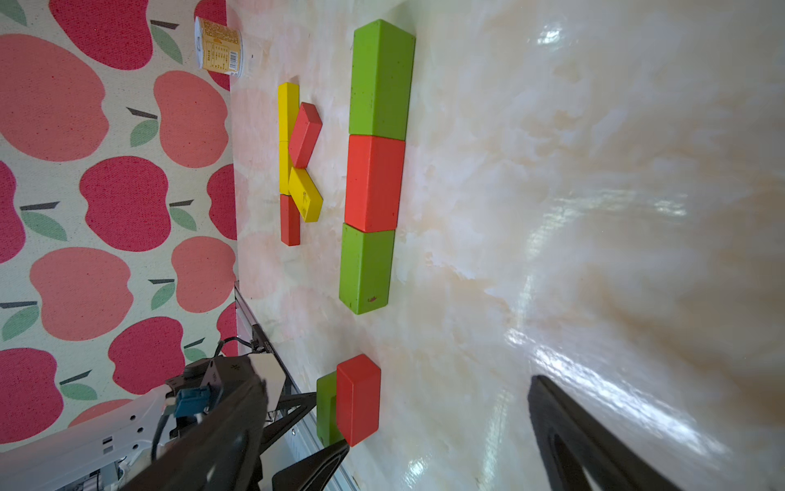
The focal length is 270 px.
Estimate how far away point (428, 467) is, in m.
0.20
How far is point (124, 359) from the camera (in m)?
0.62
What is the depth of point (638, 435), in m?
0.11
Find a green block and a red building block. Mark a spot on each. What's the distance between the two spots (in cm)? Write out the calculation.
Green block: at (382, 52), depth ≈ 16.6 cm
Red building block: at (309, 121), depth ≈ 27.5 cm
Offset in the image plane ≈ 7.8 cm
Depth offset = 27.5 - 16.6 = 10.9 cm
Straight-line distance = √(offset in the image plane² + depth offset²) = √(7.8² + 10.9²) = 13.4 cm
